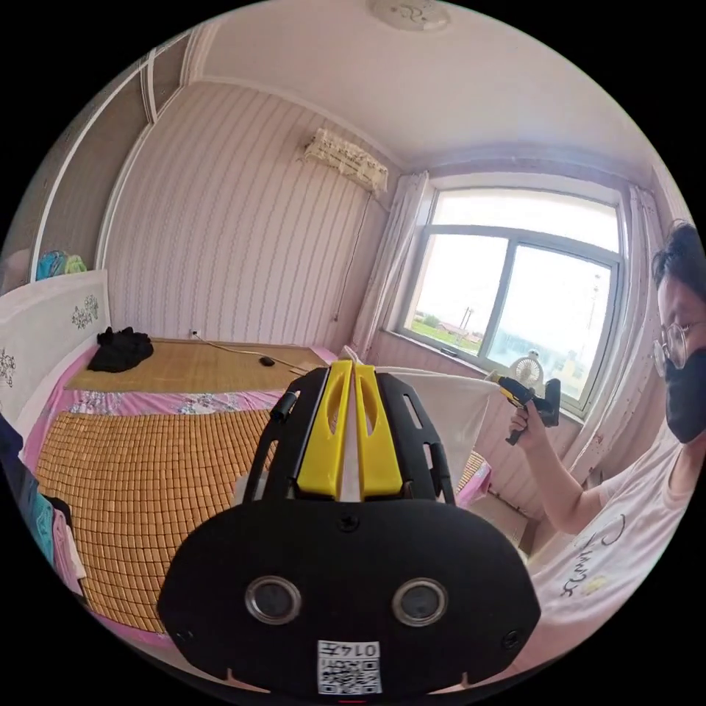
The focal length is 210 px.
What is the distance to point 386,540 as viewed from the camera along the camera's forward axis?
41mm

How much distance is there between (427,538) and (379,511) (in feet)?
0.052

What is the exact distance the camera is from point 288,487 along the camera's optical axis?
0.190 ft

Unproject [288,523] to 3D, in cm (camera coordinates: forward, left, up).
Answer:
(4.4, 1.8, -4.4)

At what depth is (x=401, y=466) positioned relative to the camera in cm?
6.6

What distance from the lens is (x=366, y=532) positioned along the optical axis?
0.043 m

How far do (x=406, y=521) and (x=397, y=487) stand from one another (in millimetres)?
14

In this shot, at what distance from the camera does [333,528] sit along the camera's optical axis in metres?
0.044

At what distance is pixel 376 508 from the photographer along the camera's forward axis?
4.9cm

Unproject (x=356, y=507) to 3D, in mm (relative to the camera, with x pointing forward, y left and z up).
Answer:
(49, 0, -41)

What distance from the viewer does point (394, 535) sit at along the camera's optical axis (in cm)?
4.2

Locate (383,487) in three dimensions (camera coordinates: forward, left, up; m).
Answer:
(0.060, -0.009, -0.042)

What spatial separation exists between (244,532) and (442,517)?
55mm

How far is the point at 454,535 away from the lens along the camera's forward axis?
4.0cm

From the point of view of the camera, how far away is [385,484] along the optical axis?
0.061 meters
